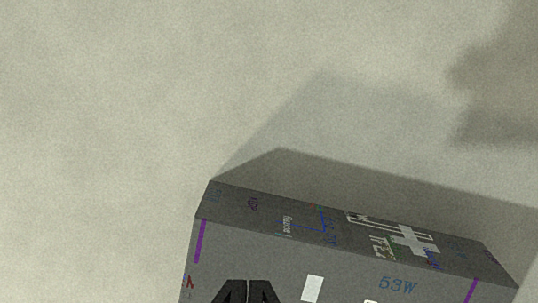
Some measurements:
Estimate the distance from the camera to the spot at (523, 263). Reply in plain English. Roughly 24.4 centimeters from the viewpoint.
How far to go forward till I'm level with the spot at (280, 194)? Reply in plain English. 9.4 centimeters forward.
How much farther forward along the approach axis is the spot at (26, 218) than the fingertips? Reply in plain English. Still 8.8 centimeters.
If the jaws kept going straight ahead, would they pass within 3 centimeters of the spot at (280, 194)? No.
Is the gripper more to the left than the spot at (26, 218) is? No.
